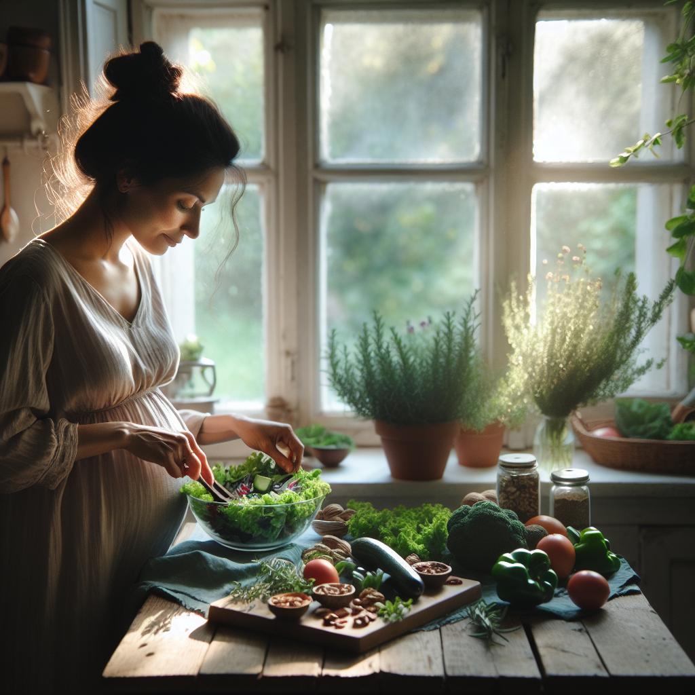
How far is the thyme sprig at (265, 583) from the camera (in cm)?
145.2
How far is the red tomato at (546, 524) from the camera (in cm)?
167.4
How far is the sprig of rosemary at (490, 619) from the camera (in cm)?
137.4
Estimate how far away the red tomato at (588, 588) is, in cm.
142.6
